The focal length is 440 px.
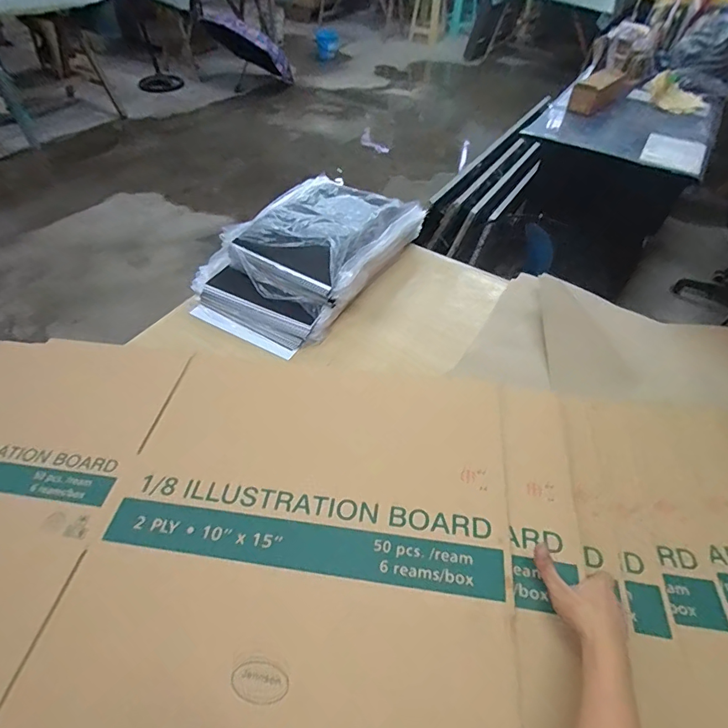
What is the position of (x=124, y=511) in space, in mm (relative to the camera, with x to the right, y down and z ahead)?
(-326, 201, 596)

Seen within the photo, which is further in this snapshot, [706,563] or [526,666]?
[706,563]

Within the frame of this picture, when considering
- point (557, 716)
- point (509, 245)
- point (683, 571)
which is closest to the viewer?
point (557, 716)

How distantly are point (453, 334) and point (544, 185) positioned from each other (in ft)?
6.083

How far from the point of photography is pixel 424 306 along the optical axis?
101.5 cm

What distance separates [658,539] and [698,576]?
5.9cm

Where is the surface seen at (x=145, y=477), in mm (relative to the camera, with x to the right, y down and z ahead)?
(-312, 162, 627)

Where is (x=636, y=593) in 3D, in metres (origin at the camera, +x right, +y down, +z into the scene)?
(0.345, 0.291, 0.554)

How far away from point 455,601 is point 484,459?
0.645 ft

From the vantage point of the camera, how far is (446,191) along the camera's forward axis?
257.1 centimetres

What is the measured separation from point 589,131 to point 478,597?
95.50 inches

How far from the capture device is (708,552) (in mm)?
611

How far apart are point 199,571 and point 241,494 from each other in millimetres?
103

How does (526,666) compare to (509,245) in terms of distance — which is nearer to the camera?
(526,666)

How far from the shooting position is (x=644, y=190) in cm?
207.3

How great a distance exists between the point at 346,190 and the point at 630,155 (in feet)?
5.396

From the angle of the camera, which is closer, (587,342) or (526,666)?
(526,666)

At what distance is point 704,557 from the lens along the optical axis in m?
0.604

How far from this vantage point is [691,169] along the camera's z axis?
1.940 m

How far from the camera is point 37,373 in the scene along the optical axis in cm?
84.8

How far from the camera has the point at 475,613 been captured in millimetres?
504

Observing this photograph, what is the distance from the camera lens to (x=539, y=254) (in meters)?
1.234

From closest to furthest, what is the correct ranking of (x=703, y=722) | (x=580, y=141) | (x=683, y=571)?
1. (x=703, y=722)
2. (x=683, y=571)
3. (x=580, y=141)
